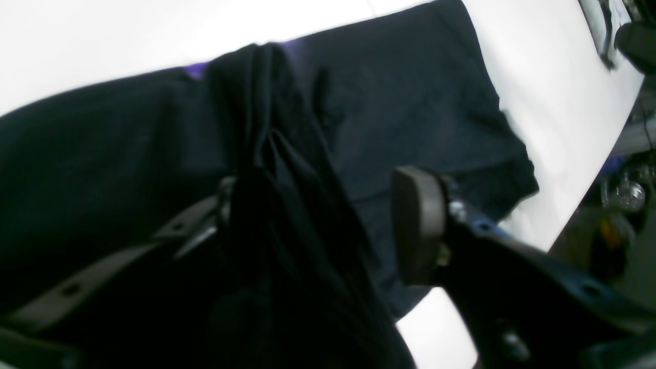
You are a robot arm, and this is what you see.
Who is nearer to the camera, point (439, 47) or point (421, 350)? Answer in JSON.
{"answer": "point (421, 350)"}
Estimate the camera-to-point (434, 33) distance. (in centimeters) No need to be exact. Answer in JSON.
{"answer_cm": 21}
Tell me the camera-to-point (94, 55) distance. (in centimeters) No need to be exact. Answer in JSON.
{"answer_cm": 11}
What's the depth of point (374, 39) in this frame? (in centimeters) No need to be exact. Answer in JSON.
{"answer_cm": 18}
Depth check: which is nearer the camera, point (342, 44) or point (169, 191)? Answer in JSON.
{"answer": "point (169, 191)"}
